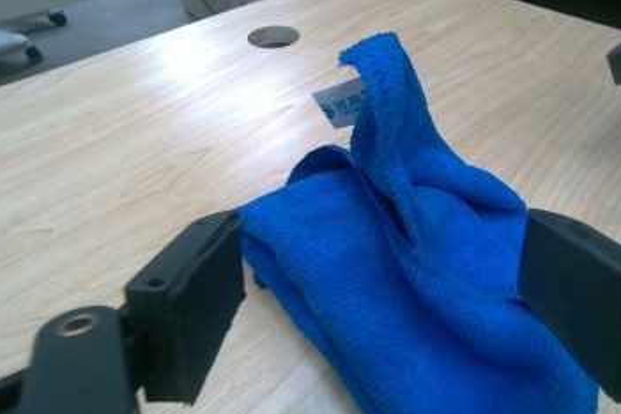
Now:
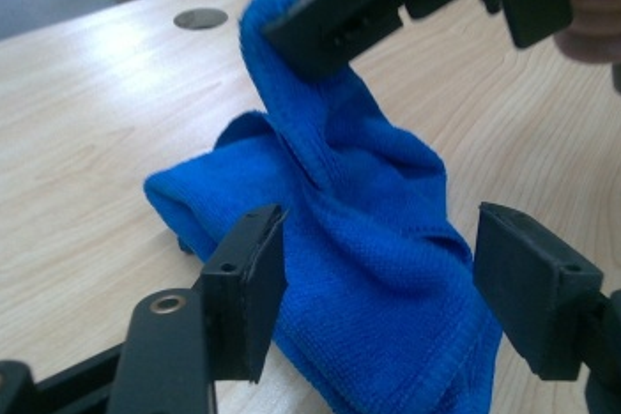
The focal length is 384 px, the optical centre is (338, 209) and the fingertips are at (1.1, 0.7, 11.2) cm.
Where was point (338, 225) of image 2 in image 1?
[429, 284]
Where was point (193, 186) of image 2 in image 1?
[275, 226]
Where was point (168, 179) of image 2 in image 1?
[251, 215]
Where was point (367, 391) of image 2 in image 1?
out of view
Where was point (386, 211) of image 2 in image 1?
[467, 262]
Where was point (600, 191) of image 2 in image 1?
out of view
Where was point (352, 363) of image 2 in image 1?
out of view
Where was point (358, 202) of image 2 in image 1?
[439, 250]
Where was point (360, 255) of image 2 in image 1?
[452, 320]
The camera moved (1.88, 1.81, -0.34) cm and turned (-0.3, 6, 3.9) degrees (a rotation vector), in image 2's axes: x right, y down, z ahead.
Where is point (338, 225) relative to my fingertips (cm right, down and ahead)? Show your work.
Same point in image 1: (429, 284)
Lens distortion: small
Corrected for the turn = (429, 284) rotated by (0.3, -6, -3.9) degrees = (392, 276)
Shift in x = 392 - 338 = 54 px
Pixels from centre = 392 - 338 = 54 px
Depth = (focal length * move right - pixels from centre * move ahead) / shift = (384 * 1.88 - 54 * (-0.34)) / 54 = (721.92 - (-18.36)) / 54 = 740.28 / 54 = 13.7 cm
Right of the camera = (x - centre x) * depth / focal length = (338 - 338) * 13.7 / 384 = 0.0 cm
Down from the camera = (y - centre y) * depth / focal length = (225 - 209) * 13.7 / 384 = 0.6 cm
From the fingertips = (right, down, depth) - fingertips = (0.0, 0.6, 13.7) - (1.1, 0.7, 11.2) = (-1.1, -0.1, 2.5) cm
If I closed now, would that point be between the fingertips? no
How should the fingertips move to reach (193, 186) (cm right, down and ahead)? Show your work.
Same point in image 1: (275, 226)
Lens distortion: small
Corrected for the turn = (275, 226) rotated by (0.3, -6, -3.9) degrees = (234, 230)
Shift in y = 230 - 186 = 44 px
Pixels from centre = 230 - 209 = 21 px
Depth = (focal length * move down - pixels from centre * move ahead) / shift = (384 * 1.81 - 21 * (-0.34)) / 44 = (695.04 - (-7.14)) / 44 = 702.18 / 44 = 16.0 cm
Right of the camera = (x - centre x) * depth / focal length = (193 - 338) * 16.0 / 384 = -6.0 cm
Down from the camera = (y - centre y) * depth / focal length = (186 - 209) * 16.0 / 384 = -1.0 cm
From the fingertips = (right, down, depth) - fingertips = (-6.0, -1.0, 16.0) - (1.1, 0.7, 11.2) = (-7.1, -1.7, 4.8) cm
If I closed now, would that point be between the fingertips? no
